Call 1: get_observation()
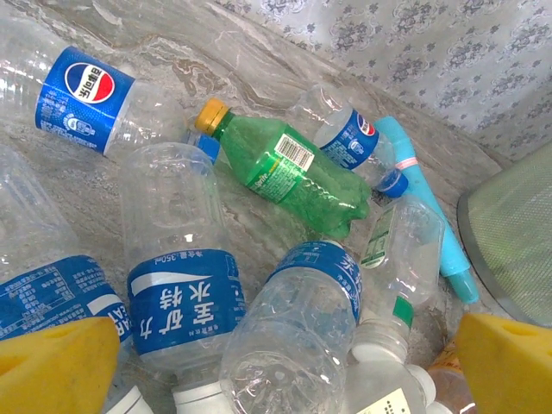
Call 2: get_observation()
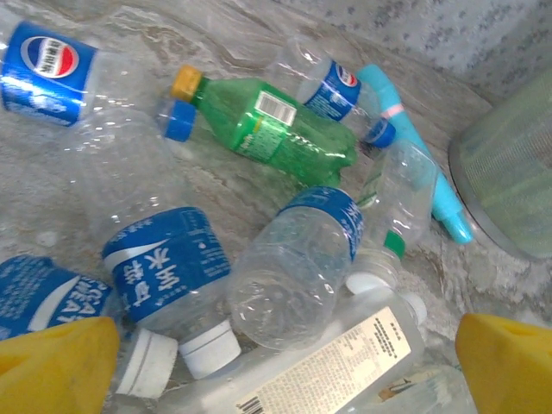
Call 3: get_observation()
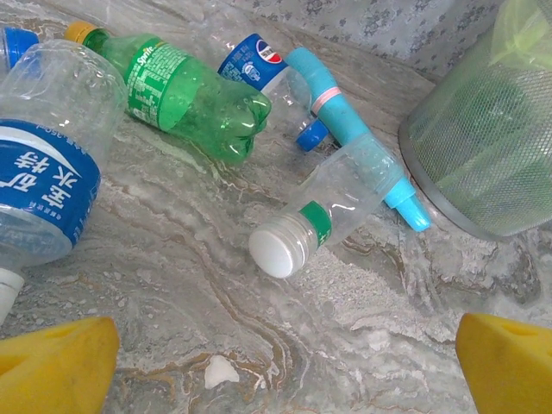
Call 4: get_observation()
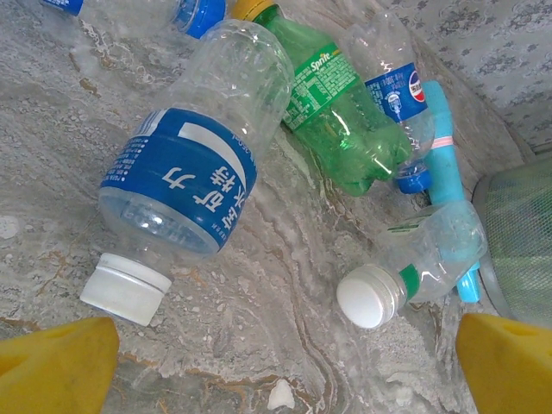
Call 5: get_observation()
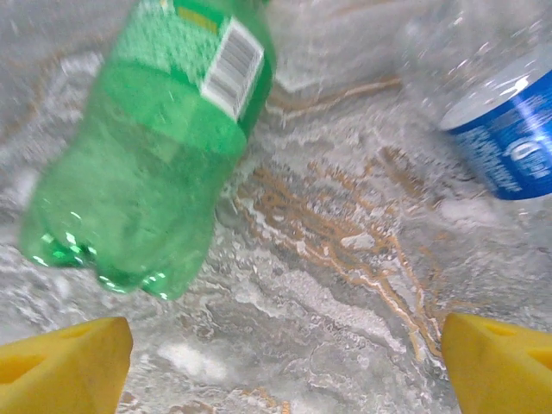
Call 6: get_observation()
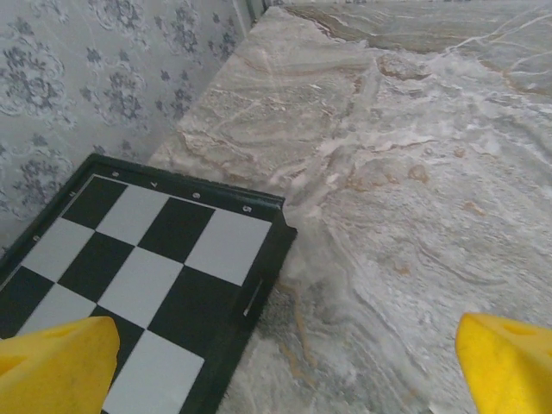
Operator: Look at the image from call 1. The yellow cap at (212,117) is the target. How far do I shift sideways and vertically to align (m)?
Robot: left by 0.056 m, then up by 0.022 m
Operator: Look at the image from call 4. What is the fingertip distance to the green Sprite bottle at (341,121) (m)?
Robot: 0.167 m
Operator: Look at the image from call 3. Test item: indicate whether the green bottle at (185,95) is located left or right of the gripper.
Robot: left
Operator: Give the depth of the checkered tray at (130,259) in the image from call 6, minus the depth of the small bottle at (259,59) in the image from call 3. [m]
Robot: -0.086 m
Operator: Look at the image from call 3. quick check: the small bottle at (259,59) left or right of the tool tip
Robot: left
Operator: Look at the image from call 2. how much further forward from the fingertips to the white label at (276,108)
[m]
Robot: 0.201 m
